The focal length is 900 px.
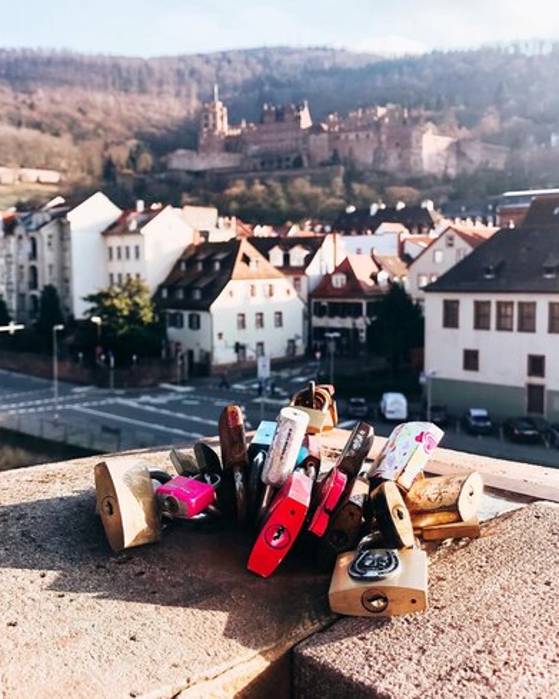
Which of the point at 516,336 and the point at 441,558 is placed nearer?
the point at 441,558

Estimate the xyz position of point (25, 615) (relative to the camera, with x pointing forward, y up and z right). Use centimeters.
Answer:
(403, -119, -114)

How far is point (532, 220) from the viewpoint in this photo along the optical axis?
33823 mm

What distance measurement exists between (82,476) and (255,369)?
34501 mm

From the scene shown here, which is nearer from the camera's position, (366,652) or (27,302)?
(366,652)

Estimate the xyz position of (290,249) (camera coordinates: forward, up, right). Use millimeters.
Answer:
(46892, 5224, 598)

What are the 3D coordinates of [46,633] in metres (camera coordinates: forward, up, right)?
(3.86, -1.22, -1.00)

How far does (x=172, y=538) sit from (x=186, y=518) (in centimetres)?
13

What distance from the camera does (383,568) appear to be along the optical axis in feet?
13.5

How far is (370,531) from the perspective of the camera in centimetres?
448

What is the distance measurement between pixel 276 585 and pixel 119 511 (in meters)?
0.92

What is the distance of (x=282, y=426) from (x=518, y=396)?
25801 millimetres

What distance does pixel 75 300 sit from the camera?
46.6 m

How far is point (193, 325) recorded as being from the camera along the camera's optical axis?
40815 mm

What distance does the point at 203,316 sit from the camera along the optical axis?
4015 centimetres

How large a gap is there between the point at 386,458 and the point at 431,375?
26.7m

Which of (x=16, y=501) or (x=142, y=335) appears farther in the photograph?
(x=142, y=335)

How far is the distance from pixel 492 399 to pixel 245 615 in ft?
88.3

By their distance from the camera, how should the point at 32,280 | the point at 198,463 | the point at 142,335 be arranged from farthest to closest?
the point at 32,280
the point at 142,335
the point at 198,463

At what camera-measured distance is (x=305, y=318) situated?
148ft

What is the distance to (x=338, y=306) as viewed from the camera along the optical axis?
4485 cm

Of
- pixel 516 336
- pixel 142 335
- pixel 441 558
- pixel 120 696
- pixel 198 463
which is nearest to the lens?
pixel 120 696

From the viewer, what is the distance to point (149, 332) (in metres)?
39.8
